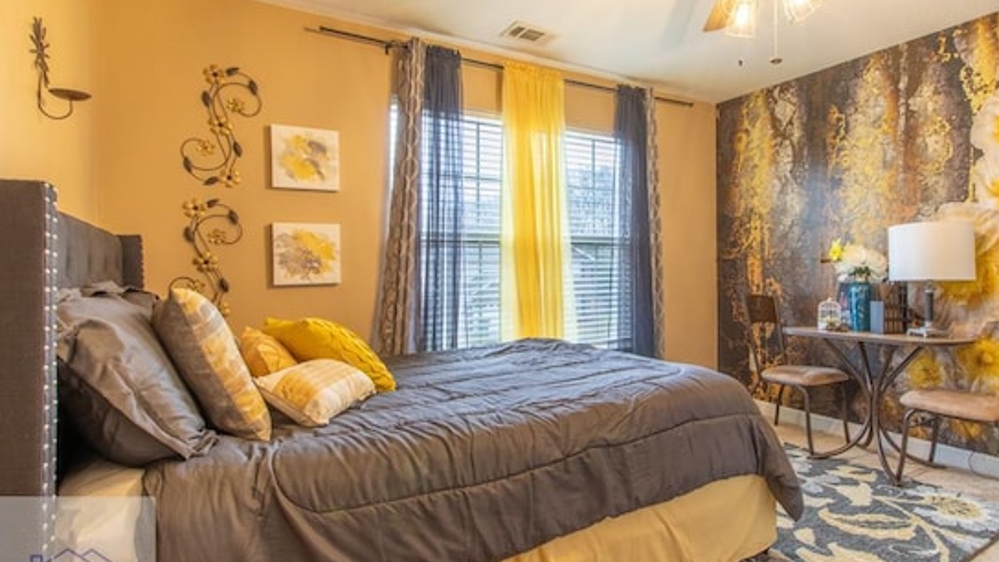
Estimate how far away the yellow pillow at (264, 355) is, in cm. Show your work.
Edges: (247, 327), (271, 374)
True size ~ 17.9 cm
Size in pixels = sqrt((271 - 247)**2 + (374 - 327)**2) = 53 px
Focal length ~ 550 px
Distance from the camera = focal length * true size / size in pixels = 550 * 17.9 / 53 = 185.8 cm
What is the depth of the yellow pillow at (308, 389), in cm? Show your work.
Edges: (271, 406), (365, 373)
True size ~ 30.2 cm
Size in pixels = sqrt((365 - 271)**2 + (406 - 373)**2) = 100 px
Distance from the camera = focal length * true size / size in pixels = 550 * 30.2 / 100 = 166.1 cm
